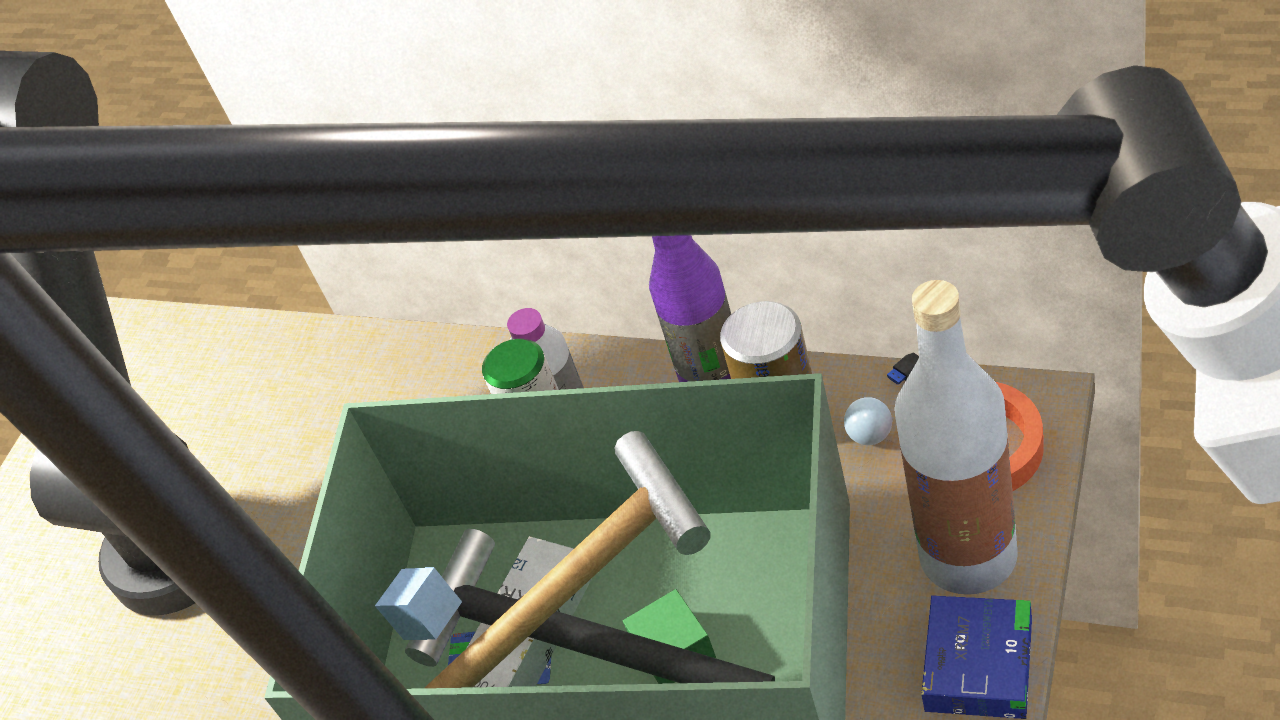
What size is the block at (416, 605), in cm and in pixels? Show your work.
Physical size ≈ 5.4 cm
Edge pixels: (397, 632), (439, 575)
Size in the image = √((439 - 397)² + (632 - 575)²) = 71 px
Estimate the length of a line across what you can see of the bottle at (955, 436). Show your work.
Physical size ≈ 7.3 cm
Edge pixels: (900, 442), (1006, 431)
Size in the image = √((1006 - 900)² + (442 - 431)²) = 107 px
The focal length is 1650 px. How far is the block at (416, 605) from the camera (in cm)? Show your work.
Depth = focal length × physical size / size in the image = 1650 × 5.4 / 71 = 125.5 cm
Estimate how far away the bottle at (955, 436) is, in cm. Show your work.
Depth = focal length × physical size / size in the image = 1650 × 7.3 / 107 = 112.6 cm
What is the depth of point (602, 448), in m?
1.31
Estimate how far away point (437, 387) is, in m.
1.53
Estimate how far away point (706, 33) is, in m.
1.61
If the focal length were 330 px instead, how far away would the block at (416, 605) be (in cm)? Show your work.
Depth = focal length × physical size / size in the image = 330 × 5.4 / 71 = 25.1 cm
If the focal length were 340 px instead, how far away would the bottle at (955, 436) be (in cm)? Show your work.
Depth = focal length × physical size / size in the image = 340 × 7.3 / 107 = 23.2 cm
